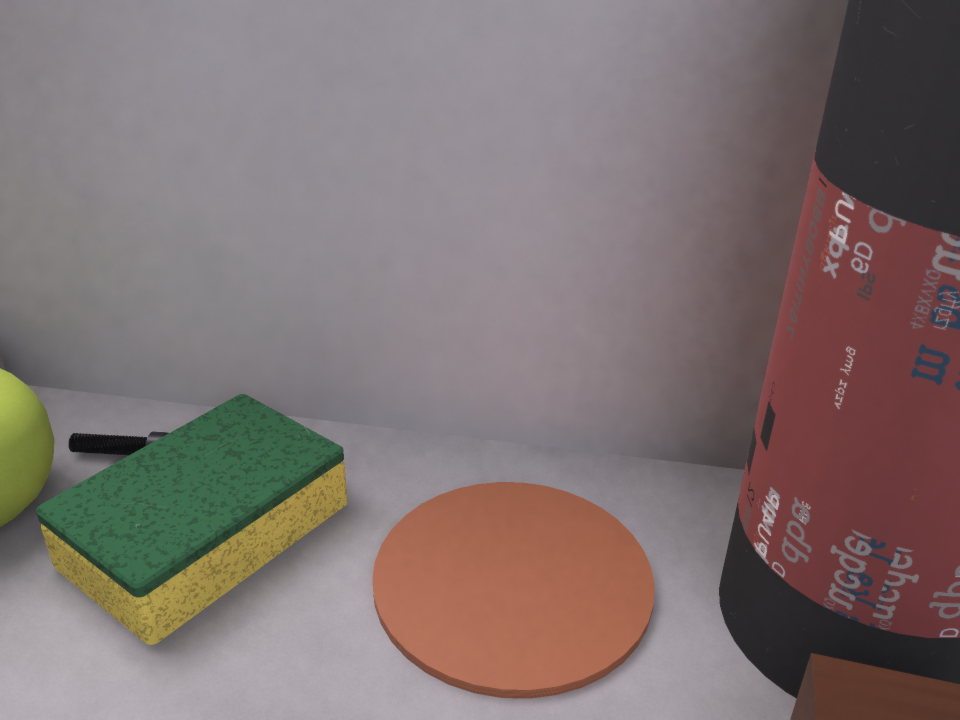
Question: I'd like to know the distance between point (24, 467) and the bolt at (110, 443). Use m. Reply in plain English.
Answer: About 0.050 meters, straight-line.

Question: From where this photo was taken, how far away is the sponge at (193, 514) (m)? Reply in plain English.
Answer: It's 0.303 meters away.

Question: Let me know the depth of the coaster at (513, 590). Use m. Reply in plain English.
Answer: The depth is 0.310 meters.

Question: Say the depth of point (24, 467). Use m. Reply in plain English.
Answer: Roughly 0.317 meters from the viewpoint.

